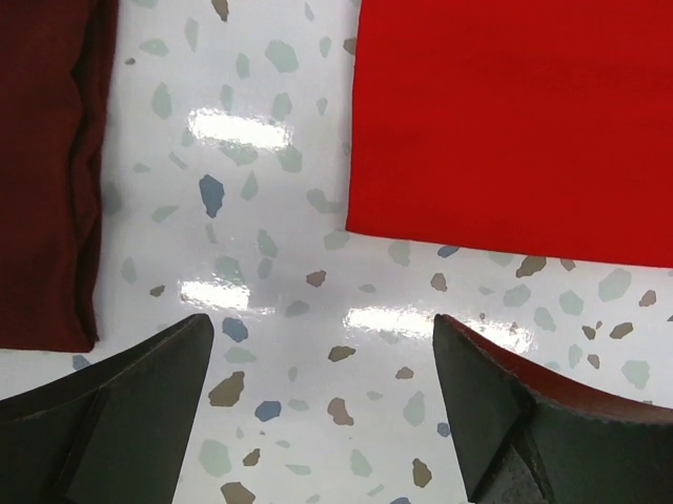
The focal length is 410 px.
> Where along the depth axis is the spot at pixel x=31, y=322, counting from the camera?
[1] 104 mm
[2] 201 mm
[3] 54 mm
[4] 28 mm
2
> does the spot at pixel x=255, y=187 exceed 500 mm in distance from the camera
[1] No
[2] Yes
1
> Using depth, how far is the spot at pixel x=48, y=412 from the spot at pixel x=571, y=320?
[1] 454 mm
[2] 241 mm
2
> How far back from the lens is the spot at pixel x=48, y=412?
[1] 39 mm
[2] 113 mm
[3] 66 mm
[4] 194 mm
3
